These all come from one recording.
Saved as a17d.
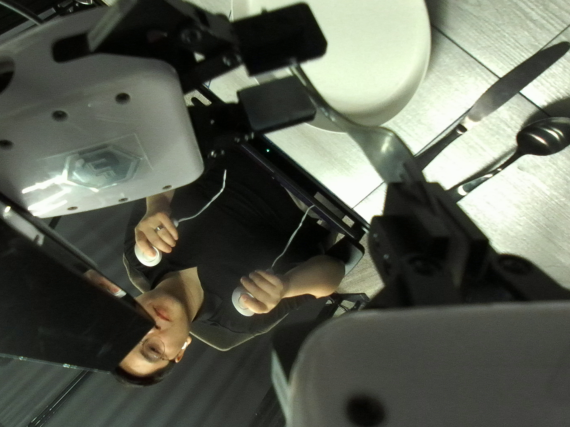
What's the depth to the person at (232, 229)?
985 mm

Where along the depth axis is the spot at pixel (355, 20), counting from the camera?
471 mm

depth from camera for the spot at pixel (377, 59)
490 mm

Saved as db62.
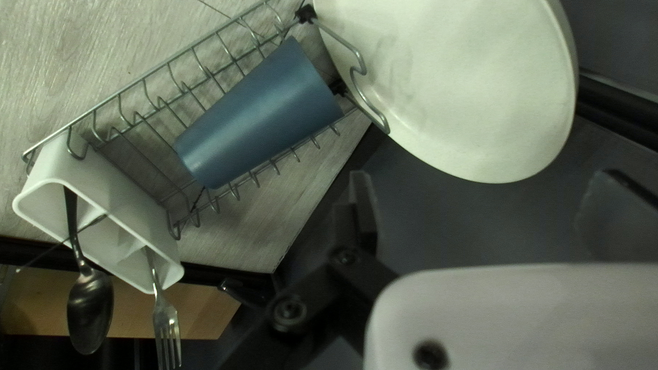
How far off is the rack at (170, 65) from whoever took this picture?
352 mm

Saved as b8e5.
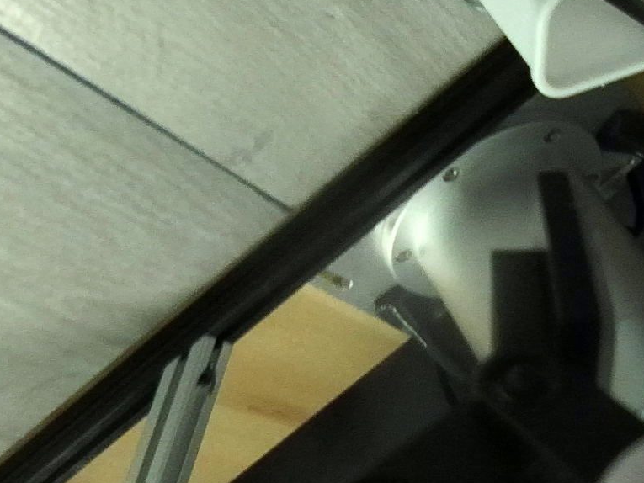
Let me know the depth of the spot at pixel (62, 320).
422 mm

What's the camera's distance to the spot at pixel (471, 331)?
453 mm

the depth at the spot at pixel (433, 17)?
366 mm

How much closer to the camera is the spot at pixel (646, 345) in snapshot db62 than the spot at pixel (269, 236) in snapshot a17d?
938 mm

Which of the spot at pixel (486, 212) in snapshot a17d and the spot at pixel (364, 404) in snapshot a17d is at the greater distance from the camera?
the spot at pixel (486, 212) in snapshot a17d

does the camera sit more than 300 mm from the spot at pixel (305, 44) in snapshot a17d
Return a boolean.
false

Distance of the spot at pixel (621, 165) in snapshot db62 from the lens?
325 mm

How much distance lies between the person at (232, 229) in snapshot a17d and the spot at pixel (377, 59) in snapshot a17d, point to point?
583 mm

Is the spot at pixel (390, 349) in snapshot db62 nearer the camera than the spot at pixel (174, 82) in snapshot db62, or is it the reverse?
the spot at pixel (390, 349) in snapshot db62

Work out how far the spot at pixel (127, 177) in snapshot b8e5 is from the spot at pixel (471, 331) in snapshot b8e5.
184 mm

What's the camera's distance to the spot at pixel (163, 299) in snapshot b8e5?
436 mm

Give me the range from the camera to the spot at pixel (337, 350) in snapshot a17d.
79 mm

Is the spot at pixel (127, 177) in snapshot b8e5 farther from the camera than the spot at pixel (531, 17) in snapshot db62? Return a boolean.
true

